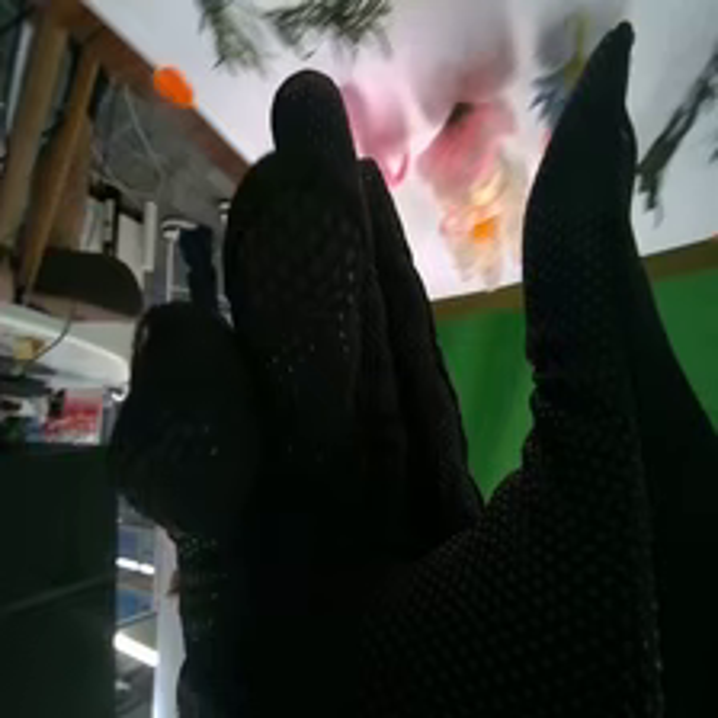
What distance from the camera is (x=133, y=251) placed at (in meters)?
1.957

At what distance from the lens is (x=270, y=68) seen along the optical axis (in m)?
0.188

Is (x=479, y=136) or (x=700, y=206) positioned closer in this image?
(x=479, y=136)

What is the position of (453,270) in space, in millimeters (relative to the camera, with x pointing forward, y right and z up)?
(362, 91, 48)

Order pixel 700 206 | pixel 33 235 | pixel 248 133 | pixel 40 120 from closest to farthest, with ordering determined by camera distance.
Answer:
pixel 248 133, pixel 700 206, pixel 40 120, pixel 33 235

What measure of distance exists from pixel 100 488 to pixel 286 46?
812 millimetres

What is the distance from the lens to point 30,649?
617mm

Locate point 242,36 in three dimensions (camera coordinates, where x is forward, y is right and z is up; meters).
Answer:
(0.174, -0.058, 0.087)

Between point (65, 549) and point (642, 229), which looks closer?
point (642, 229)

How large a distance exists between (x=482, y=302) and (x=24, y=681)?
2.663ft

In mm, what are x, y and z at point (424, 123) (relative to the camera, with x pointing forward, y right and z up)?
(214, 37, 78)

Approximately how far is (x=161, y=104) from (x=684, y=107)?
0.294 meters

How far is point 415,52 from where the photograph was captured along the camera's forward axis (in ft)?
0.589

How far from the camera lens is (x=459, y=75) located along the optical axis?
18.8 cm

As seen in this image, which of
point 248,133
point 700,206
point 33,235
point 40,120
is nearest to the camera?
point 248,133

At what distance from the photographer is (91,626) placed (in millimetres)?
718

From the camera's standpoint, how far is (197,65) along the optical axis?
0.609 feet

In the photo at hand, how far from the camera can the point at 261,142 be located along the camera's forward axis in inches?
9.01

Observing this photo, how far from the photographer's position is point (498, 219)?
9.84 inches

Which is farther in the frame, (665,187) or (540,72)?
(665,187)

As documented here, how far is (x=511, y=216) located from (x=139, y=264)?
220.8cm

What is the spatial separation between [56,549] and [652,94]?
911 millimetres

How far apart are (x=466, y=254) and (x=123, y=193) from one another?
212.3 cm
